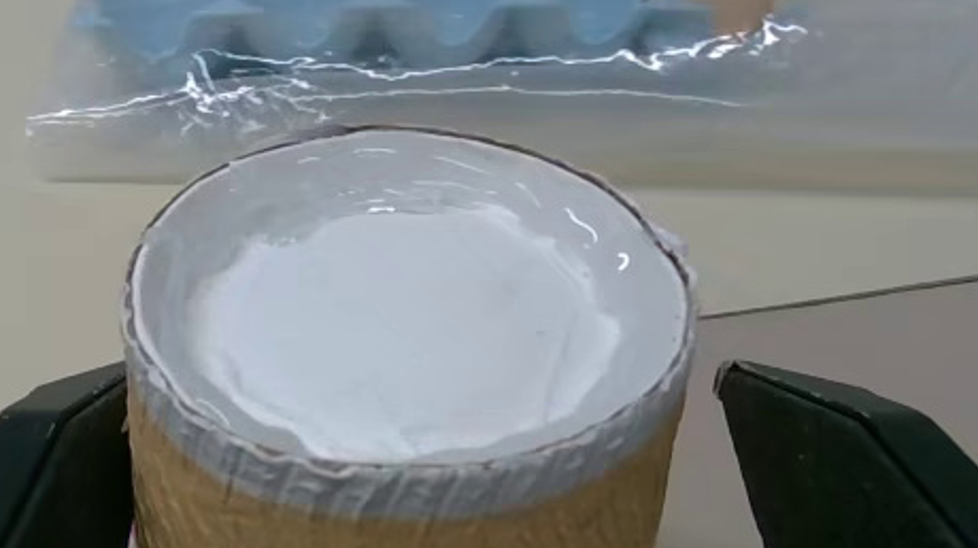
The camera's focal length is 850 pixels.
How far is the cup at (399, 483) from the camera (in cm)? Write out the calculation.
Physical span ≈ 4.8 cm
Edge pixels: (134, 470), (661, 496)
Span in the image = √((661 − 134)² + (496 − 470)²) = 528 px
Distance from the camera = focal length × physical span / span in the image = 850 × 4.8 / 528 = 7.7 cm
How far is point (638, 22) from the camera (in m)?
0.252
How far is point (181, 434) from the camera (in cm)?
6.8
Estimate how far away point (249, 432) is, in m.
0.066
